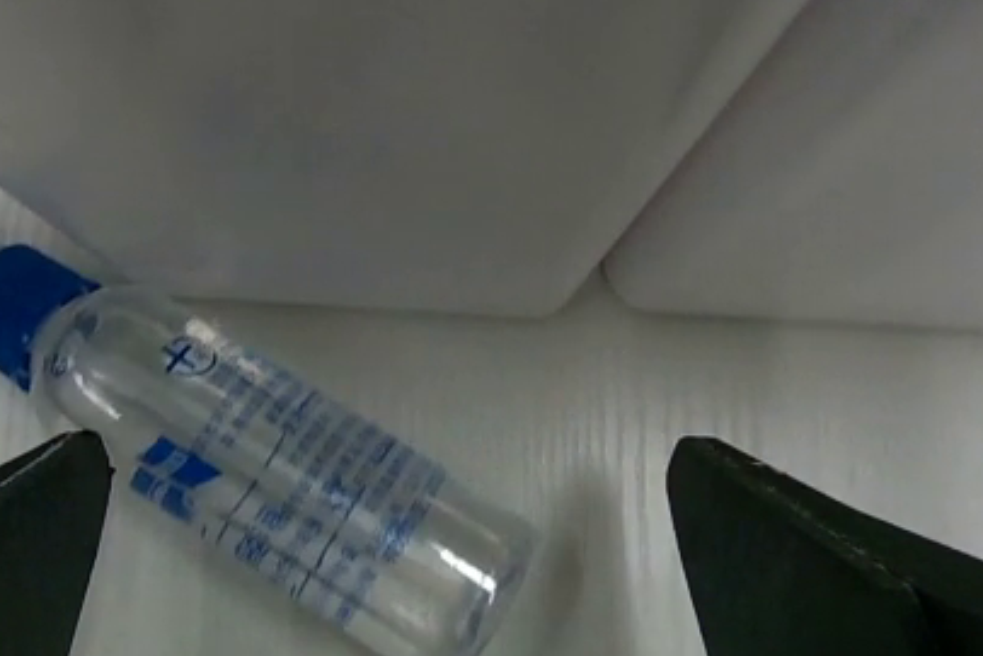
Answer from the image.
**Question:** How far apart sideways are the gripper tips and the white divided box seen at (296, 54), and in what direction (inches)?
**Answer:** 0.3 inches to the left

